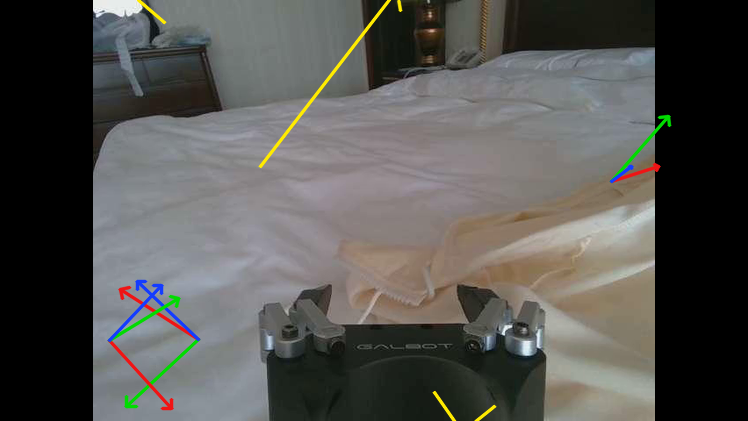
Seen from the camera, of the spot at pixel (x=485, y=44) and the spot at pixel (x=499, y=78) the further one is the spot at pixel (x=485, y=44).
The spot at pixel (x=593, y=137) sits twenty-six inches from the camera.
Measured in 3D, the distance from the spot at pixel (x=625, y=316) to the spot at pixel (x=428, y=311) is five inches.
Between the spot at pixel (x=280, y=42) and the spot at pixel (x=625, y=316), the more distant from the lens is the spot at pixel (x=280, y=42).
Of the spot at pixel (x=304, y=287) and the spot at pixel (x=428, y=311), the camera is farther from the spot at pixel (x=304, y=287).
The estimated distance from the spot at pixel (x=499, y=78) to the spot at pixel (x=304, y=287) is forty-three inches.
